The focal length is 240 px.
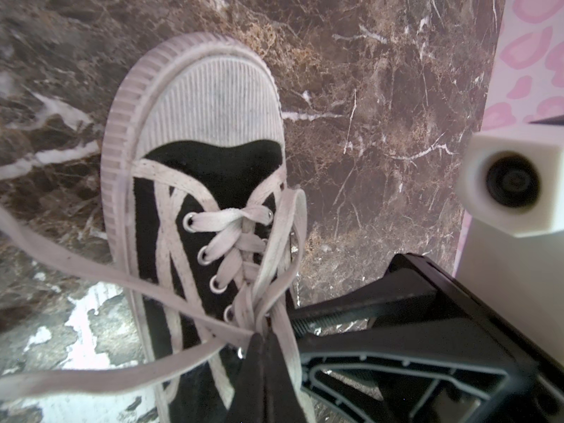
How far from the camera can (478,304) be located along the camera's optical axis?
0.404 feet

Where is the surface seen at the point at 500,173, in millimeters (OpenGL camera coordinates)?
(82, 13, -98)

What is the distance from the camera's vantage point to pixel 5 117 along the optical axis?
8.6cm

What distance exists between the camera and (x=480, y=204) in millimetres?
103

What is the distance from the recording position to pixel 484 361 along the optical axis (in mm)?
91

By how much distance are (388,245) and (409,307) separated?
22.1 cm

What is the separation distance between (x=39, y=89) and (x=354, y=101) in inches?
8.77

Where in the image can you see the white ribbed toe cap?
(211,99)

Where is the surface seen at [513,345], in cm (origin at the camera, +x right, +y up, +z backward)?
(8.8, -4.8, -10.0)

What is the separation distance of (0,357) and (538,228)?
222 mm

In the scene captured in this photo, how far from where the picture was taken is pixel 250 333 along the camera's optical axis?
0.093 m

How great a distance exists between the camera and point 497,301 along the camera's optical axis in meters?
0.117

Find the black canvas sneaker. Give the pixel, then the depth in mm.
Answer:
(225, 175), 116 mm

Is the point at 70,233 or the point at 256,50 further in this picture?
the point at 256,50

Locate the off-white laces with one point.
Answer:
[232, 241]

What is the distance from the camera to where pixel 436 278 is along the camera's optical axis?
0.439 ft

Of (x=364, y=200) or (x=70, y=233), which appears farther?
(x=364, y=200)

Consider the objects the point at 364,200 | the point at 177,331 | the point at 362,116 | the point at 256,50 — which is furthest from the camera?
the point at 364,200

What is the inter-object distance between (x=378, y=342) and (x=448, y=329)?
3.0cm

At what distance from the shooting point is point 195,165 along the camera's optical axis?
0.106m
